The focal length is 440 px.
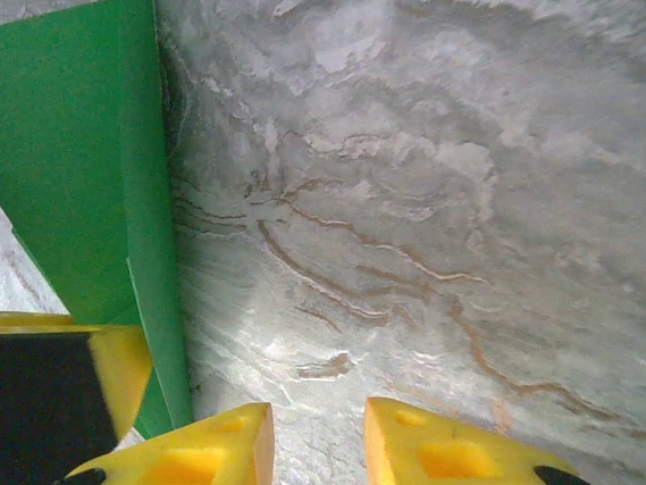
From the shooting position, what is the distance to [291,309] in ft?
0.46

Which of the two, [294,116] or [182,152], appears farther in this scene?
[182,152]

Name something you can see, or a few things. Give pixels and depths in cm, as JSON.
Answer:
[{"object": "marbled table", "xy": [461, 208], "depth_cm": 9.8}]

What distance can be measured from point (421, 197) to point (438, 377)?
1.76 inches

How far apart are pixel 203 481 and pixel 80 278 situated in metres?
0.12

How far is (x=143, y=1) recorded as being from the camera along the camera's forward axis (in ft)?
0.50

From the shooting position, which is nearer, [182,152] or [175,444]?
[175,444]

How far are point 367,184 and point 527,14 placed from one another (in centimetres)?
4.9

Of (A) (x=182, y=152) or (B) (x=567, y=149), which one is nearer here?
(B) (x=567, y=149)

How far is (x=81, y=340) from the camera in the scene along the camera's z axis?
0.414 feet

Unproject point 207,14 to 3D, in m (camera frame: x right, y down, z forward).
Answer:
(-0.037, -0.073, 0.142)

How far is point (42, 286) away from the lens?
30.1 centimetres

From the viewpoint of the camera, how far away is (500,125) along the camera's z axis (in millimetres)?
90

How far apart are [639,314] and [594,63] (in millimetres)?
45

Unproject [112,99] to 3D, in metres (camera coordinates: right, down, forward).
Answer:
(-0.072, -0.049, 0.152)

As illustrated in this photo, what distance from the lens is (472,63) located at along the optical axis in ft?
0.30

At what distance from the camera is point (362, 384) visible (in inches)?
4.94

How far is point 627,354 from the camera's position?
0.269ft
